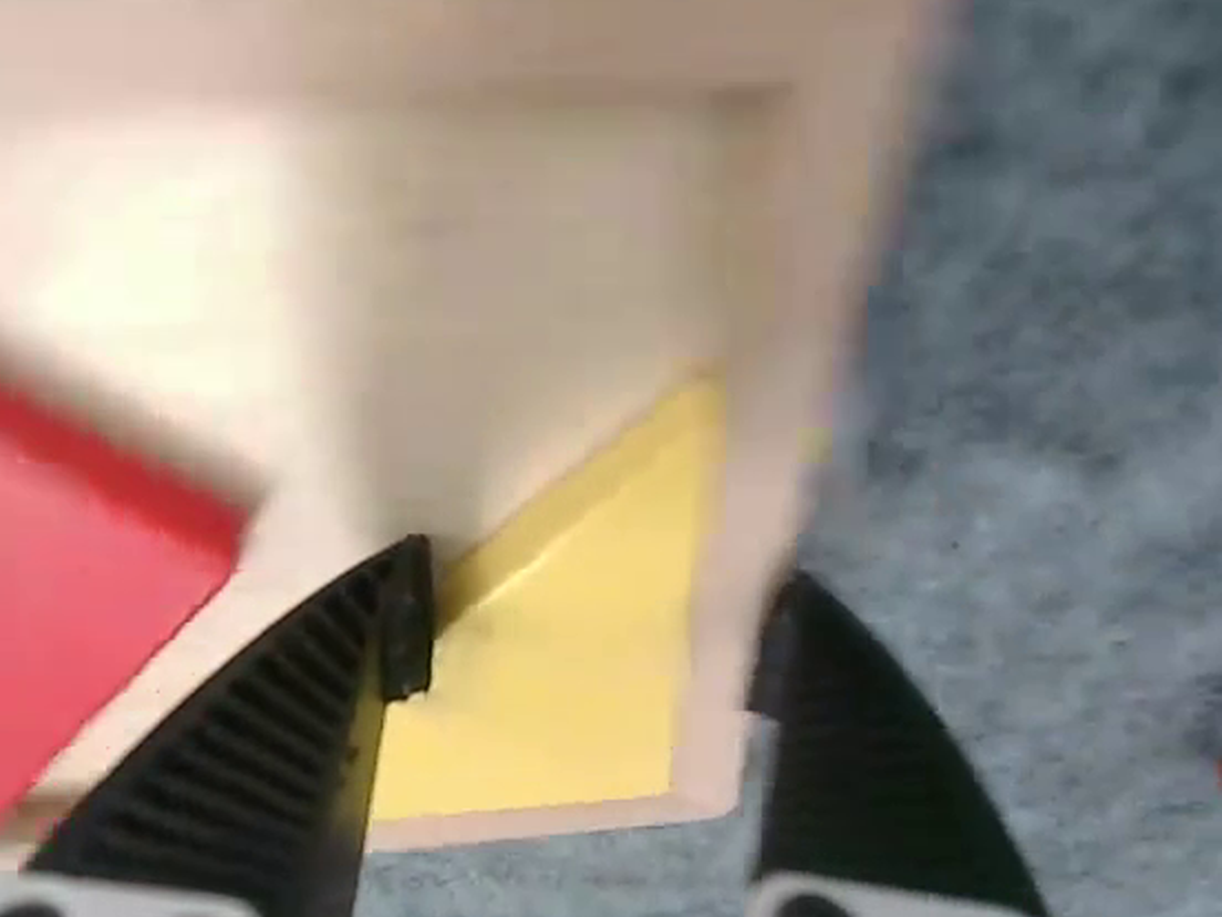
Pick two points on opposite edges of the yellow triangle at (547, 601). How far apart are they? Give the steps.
Real size: about 3.2 cm
Edge pixels: (443, 584), (687, 624)
Apparent size = sqrt((687 - 443)^2 + (624 - 584)^2) = 247 px
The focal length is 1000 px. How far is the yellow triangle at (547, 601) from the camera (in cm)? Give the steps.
Distance from the camera = focal length * real size / apparent size = 1000 * 3.2 / 247 = 13.0 cm
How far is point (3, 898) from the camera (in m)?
0.072
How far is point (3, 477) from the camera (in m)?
0.103
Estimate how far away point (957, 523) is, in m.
0.120
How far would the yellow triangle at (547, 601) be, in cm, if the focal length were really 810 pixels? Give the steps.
Distance from the camera = focal length * real size / apparent size = 810 * 3.2 / 247 = 10.5 cm
